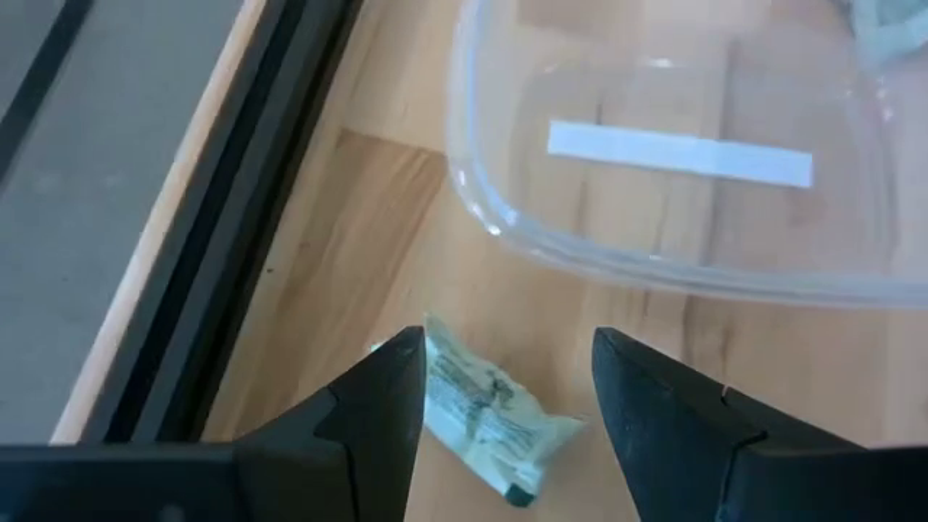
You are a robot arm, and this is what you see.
<question>Is the tub at (682, 161) inside 200 mm of the manipulator's finger tips?</question>
<answer>yes</answer>
